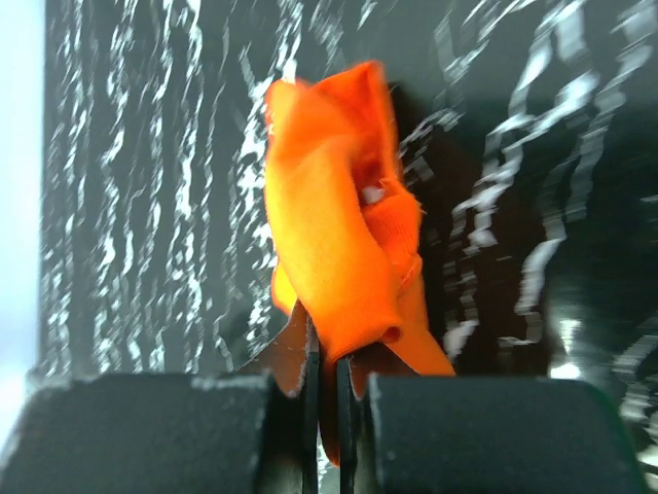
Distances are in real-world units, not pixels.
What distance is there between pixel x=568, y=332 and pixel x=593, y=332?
13 mm
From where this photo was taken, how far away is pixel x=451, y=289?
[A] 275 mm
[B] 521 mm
A
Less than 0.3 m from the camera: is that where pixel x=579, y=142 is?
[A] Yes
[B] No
A
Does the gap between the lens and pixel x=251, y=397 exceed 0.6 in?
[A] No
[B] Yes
B
